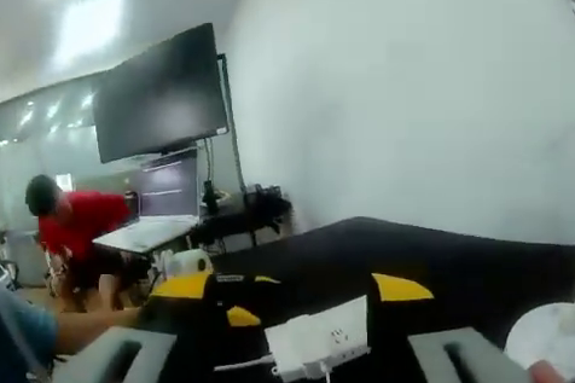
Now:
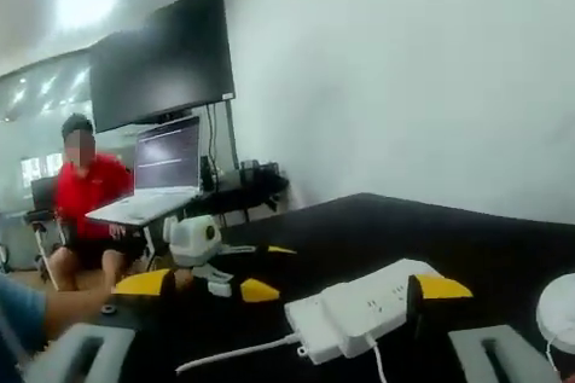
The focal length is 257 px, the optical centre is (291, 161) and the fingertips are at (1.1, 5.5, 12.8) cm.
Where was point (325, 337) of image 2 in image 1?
[293, 359]
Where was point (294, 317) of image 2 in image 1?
[269, 340]
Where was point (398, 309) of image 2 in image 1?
[361, 340]
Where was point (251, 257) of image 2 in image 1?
[240, 285]
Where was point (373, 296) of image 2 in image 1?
[340, 325]
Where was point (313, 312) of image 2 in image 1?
[287, 337]
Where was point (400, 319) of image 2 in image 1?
[362, 349]
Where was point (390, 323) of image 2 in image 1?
[351, 352]
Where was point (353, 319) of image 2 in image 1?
[315, 346]
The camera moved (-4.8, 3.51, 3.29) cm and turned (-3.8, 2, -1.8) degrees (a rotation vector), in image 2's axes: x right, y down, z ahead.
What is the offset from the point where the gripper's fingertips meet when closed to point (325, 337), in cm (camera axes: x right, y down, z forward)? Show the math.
Match in image 1: (293, 359)
Lens distortion: too large to triangulate
Depth ≈ 22.1 cm
Right of the camera ≈ 3.5 cm
Down from the camera ≈ 18.5 cm
From the fingertips = (right, down, depth) - fingertips = (3.5, 18.5, 22.1) - (1.1, 5.5, 12.8) = (2.4, 13.0, 9.3) cm
Would closing now pinch that exact spot? no
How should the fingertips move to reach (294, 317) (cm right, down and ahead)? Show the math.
Match in image 1: (269, 340)
Lens distortion: too large to triangulate
Depth ≈ 26.5 cm
Right of the camera ≈ 0.3 cm
Down from the camera ≈ 18.6 cm
From the fingertips = (right, down, depth) - fingertips = (0.3, 18.6, 26.5) - (1.1, 5.5, 12.8) = (-0.8, 13.1, 13.7) cm
Would closing now pinch that exact spot? no
